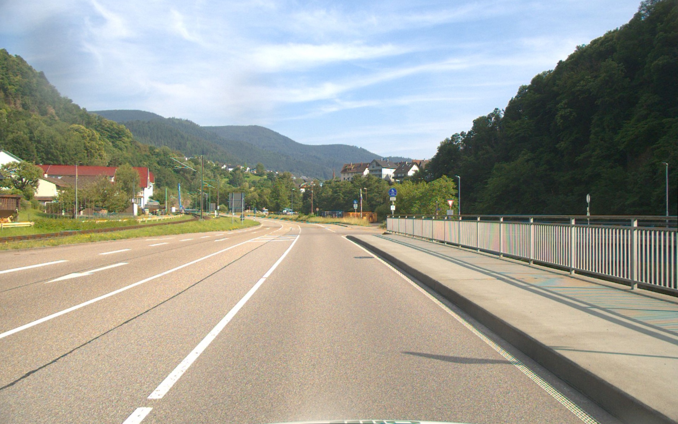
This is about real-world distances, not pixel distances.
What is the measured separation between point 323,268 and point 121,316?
8.16m

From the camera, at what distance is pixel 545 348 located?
5.97 metres

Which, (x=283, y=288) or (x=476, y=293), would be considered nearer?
(x=476, y=293)

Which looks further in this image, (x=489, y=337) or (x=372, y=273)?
(x=372, y=273)

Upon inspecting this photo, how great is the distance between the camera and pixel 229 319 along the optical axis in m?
8.01

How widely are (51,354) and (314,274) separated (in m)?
8.75

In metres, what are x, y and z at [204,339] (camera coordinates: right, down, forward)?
(-1.64, 1.46, 6.67)

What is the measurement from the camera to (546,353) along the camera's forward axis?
584 centimetres

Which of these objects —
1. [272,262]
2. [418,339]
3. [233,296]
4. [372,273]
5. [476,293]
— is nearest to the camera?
[418,339]

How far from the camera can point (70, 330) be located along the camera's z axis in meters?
7.28

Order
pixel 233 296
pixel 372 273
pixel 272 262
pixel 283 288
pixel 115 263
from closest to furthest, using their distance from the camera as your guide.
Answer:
pixel 233 296
pixel 283 288
pixel 372 273
pixel 115 263
pixel 272 262

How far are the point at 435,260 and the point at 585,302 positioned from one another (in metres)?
7.88

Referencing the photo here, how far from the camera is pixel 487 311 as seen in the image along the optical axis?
317 inches

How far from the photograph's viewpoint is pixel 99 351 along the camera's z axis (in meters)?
6.11

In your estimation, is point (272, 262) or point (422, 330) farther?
point (272, 262)

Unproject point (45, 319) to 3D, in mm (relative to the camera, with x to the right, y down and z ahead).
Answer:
(-4157, 1465, 7912)

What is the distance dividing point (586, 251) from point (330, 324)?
6392 millimetres

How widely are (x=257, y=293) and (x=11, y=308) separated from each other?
4.04 metres

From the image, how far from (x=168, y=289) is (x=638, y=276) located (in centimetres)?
858

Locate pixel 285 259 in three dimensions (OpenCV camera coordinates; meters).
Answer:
(-1.98, 1.62, 19.24)

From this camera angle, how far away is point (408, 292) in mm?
11052

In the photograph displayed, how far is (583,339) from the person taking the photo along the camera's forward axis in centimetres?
600

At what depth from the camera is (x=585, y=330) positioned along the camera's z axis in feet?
21.1
